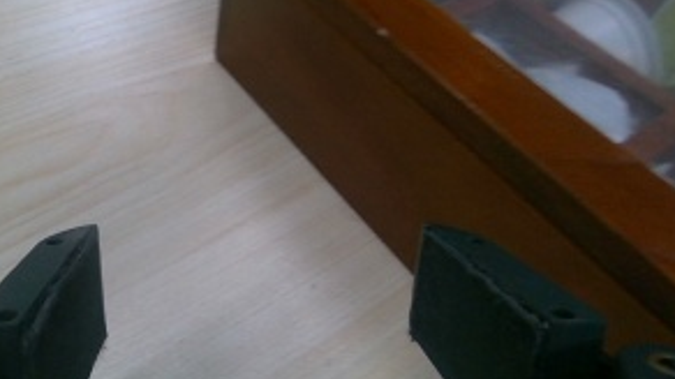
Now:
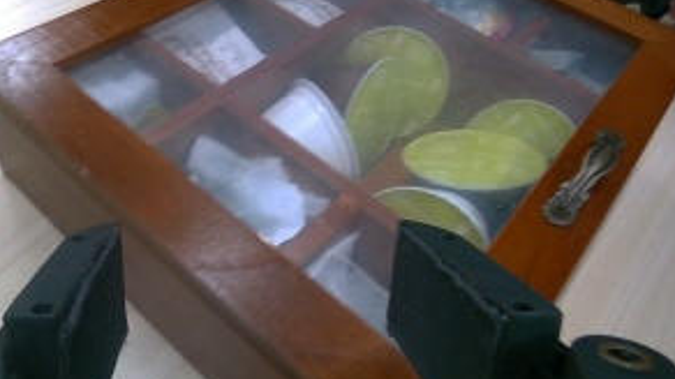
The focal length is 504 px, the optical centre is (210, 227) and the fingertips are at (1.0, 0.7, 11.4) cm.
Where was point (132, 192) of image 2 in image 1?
[440, 59]
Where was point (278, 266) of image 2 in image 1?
[621, 164]
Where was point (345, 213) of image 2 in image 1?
out of view
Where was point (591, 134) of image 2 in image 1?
out of view
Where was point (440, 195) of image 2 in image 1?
out of view
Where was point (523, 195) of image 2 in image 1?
out of view
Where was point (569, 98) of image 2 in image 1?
out of view
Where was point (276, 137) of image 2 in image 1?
[575, 40]
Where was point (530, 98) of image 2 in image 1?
out of view
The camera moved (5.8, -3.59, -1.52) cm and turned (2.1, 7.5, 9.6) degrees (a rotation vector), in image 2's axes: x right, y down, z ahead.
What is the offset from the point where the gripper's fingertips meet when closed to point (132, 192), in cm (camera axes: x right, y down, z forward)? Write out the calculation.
In image 1: (440, 59)
Lens distortion: small
Corrected for the turn = (440, 59) rotated by (-2.1, -7.5, -9.6) degrees = (335, 58)
Shift in x = 335 - 132 = 203 px
Pixels from centre = 335 - 210 = 125 px
Depth = (focal length × move right - pixels from centre × move ahead) / shift = (504 × 5.8 - 125 × (-1.52)) / 203 = (2923.2 - (-190)) / 203 = 3113.2 / 203 = 15.3 cm
Right of the camera = (x - centre x) × depth / focal length = (132 - 210) × 15.3 / 504 = -2.4 cm
Down from the camera = (y - centre y) × depth / focal length = (192 - 227) × 15.3 / 504 = -1.1 cm
From the fingertips = (right, down, depth) - fingertips = (-2.4, -1.1, 15.3) - (1.0, 0.7, 11.4) = (-3.4, -1.8, 3.9) cm
Is that point where the fingertips would close? no
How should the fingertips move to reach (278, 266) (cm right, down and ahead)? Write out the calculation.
In image 1: (621, 164)
Lens distortion: small
Corrected for the turn = (621, 164) rotated by (-2.1, -7.5, -9.6) degrees = (507, 131)
Shift in x = 507 - 278 = 229 px
Pixels from centre = 507 - 210 = 297 px
Depth = (focal length × move right - pixels from centre × move ahead) / shift = (504 × 5.8 - 297 × (-1.52)) / 229 = (2923.2 - (-451.44)) / 229 = 3374.64 / 229 = 14.7 cm
Right of the camera = (x - centre x) × depth / focal length = (278 - 210) × 14.7 / 504 = 2.0 cm
Down from the camera = (y - centre y) × depth / focal length = (266 - 227) × 14.7 / 504 = 1.1 cm
From the fingertips = (right, down, depth) - fingertips = (2.0, 1.1, 14.7) - (1.0, 0.7, 11.4) = (1.0, 0.4, 3.3) cm
Is that point where the fingertips would close? no
